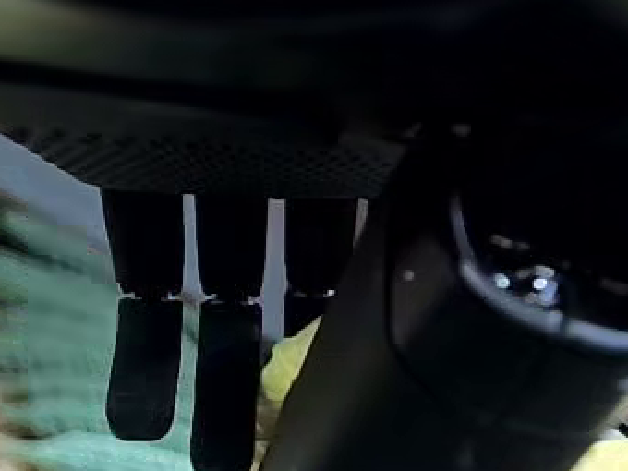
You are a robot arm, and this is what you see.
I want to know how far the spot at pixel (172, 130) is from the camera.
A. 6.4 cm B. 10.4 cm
A
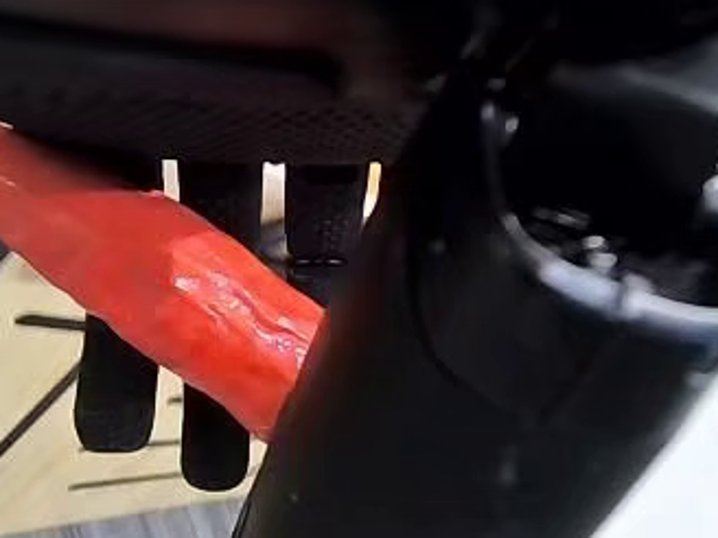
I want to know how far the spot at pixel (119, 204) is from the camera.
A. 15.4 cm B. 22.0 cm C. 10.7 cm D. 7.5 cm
C
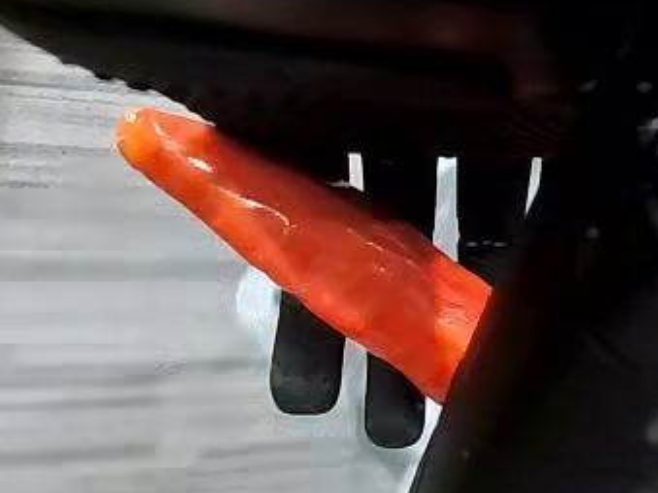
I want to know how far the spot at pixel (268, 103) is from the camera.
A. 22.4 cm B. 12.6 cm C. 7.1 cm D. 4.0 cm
C
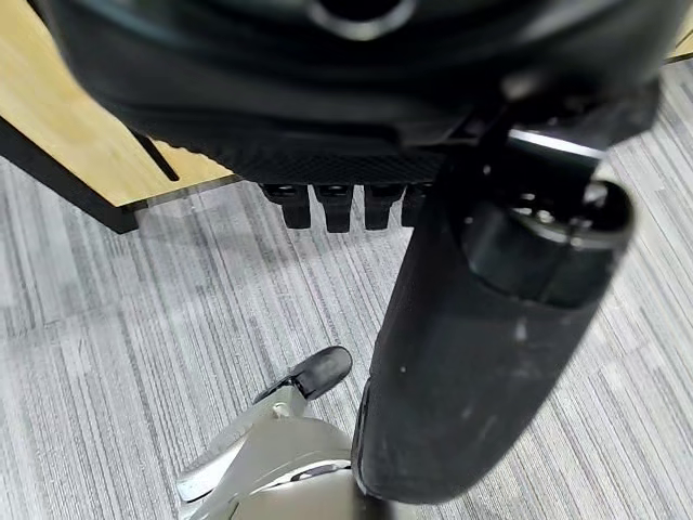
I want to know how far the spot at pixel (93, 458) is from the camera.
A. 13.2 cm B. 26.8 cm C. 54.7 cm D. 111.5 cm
C
